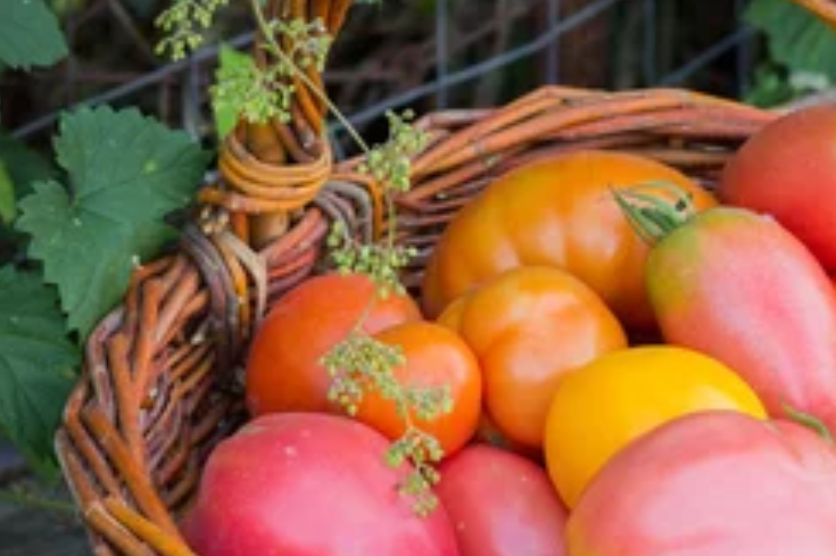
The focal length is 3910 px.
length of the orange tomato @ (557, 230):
0.089 meters
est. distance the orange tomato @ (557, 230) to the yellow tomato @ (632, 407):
0.117 meters
